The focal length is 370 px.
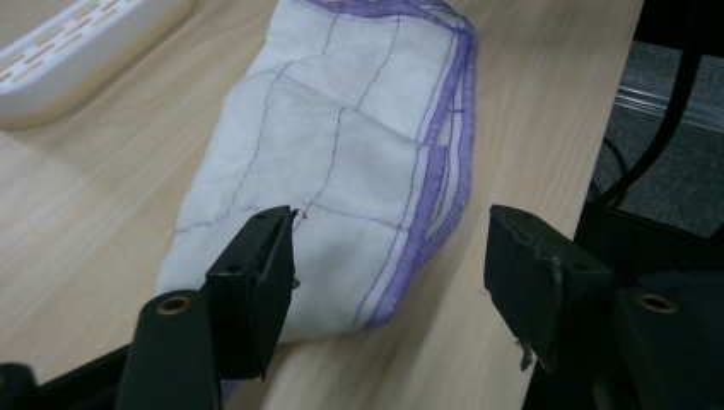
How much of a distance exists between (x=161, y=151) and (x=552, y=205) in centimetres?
20.4

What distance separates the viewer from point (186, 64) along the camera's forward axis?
0.799ft

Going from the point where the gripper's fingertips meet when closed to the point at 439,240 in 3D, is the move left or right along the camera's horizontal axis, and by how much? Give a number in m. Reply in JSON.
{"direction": "right", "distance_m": 0.024}

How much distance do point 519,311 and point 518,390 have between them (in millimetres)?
69

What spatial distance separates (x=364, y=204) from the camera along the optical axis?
13.6cm

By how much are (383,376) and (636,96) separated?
56.18 inches

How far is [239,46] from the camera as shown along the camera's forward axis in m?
0.25

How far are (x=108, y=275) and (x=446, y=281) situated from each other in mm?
149

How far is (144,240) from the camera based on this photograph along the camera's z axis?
174 mm

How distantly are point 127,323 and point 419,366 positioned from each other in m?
0.12

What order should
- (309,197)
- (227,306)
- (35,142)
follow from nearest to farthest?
1. (227,306)
2. (309,197)
3. (35,142)

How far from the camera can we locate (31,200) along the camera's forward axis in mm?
189

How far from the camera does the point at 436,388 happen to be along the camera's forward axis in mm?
135

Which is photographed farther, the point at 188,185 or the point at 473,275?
the point at 188,185

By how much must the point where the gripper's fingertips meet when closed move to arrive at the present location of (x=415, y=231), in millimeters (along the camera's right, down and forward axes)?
(10, 2, 19)

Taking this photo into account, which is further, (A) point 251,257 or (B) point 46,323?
(B) point 46,323

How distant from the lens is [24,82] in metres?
0.20

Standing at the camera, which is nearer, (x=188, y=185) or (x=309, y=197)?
(x=309, y=197)

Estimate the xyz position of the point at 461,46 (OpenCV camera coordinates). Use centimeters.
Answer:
(5.9, -9.4, 22.0)

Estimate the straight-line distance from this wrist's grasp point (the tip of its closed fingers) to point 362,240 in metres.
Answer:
0.02

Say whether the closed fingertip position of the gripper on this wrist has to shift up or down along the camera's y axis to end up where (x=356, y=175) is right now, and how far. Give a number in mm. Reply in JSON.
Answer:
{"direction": "up", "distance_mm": 19}

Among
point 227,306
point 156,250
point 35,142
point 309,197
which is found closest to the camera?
point 227,306

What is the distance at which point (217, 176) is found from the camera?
6.71 inches

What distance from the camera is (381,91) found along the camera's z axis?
0.21m

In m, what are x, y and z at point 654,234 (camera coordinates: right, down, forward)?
(0.232, 0.023, 0.291)

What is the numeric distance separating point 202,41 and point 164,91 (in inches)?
2.01

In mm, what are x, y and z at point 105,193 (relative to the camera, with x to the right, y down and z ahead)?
(-132, -6, 189)
